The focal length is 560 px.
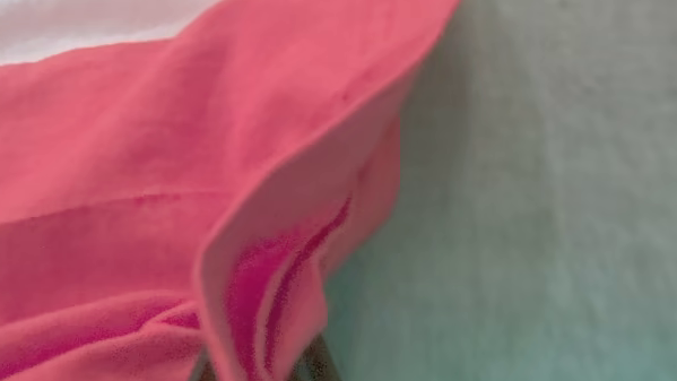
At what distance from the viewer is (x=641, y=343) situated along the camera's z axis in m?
0.09

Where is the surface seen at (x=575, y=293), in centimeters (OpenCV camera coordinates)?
(3.7, 1.7, 9.3)

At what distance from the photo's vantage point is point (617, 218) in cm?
10.1

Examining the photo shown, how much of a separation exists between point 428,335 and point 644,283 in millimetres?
34

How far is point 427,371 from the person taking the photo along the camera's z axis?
86 millimetres

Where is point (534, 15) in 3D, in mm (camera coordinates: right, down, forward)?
(42, -38, 135)

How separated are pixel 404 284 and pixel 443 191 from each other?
0.02m

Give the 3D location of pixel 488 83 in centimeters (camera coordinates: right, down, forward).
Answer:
(3.0, -2.1, 12.2)

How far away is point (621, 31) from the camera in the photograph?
0.13 metres

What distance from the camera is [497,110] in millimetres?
117

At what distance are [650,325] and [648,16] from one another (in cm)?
7.2

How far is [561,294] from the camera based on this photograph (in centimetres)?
9.3

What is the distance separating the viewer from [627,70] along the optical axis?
122 millimetres

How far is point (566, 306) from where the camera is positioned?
0.09m

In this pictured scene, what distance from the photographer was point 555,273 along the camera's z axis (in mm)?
96
